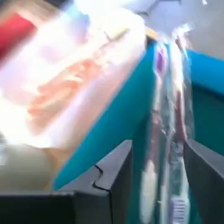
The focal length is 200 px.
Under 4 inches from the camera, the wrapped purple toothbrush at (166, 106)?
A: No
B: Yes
A
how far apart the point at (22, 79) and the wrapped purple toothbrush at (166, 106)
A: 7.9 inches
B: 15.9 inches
A
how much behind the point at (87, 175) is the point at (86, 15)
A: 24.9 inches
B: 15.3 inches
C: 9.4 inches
C
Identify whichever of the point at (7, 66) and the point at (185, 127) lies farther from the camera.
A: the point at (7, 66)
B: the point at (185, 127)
A
